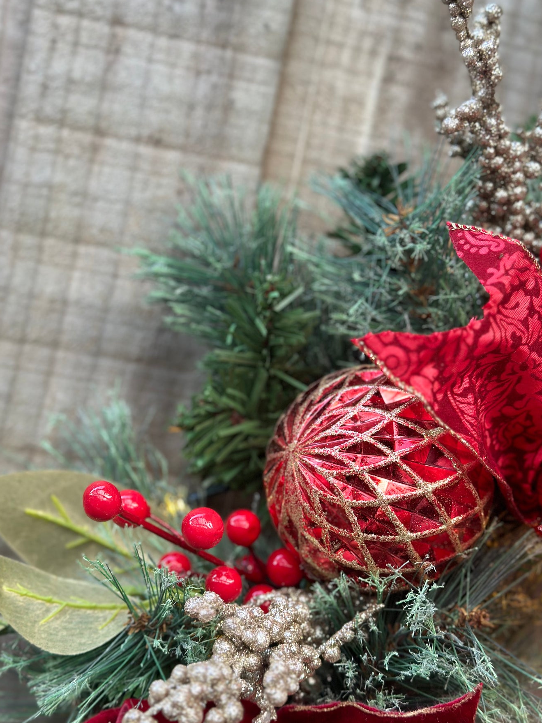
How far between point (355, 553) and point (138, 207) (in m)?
0.39

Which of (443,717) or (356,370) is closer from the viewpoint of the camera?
(443,717)

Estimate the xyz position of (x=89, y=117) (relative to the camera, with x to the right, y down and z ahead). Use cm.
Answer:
(-16, -22, 56)

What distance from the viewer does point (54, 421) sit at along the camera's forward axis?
22.8 inches

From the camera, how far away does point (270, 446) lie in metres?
0.39

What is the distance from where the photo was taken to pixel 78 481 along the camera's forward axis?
47cm

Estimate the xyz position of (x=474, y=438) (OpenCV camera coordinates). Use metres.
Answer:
(0.10, 0.04, 0.31)

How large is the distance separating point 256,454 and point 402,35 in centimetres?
42

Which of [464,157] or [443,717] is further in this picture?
[464,157]

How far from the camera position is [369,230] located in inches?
20.5

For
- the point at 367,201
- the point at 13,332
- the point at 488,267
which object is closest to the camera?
the point at 488,267

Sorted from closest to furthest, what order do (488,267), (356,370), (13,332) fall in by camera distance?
(488,267) → (356,370) → (13,332)

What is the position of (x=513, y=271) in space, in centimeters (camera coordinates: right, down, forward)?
(12, -4, 31)

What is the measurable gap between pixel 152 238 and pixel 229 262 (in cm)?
10

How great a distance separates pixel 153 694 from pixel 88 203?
17.2 inches

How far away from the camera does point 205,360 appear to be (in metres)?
0.50

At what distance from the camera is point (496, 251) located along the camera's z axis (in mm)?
310

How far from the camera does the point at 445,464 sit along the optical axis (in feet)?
1.09

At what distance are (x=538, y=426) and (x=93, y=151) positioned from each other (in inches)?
17.5

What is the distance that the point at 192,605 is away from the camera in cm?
31

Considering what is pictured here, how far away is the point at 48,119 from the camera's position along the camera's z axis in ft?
1.83

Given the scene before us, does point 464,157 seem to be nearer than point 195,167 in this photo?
Yes

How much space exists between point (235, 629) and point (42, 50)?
0.51 m
